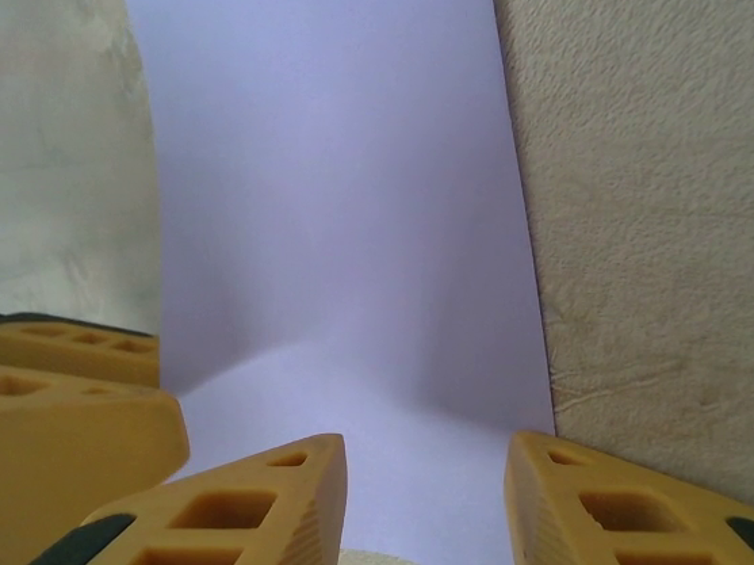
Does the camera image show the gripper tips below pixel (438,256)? Yes.
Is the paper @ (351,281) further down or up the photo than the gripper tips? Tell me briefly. In the photo, the paper @ (351,281) appears further up.
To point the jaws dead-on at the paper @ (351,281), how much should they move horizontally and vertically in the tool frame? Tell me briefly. Go 1.6 centimetres to the left and 2.1 centimetres up.
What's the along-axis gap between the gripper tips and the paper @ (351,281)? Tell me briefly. It's 2.6 centimetres.
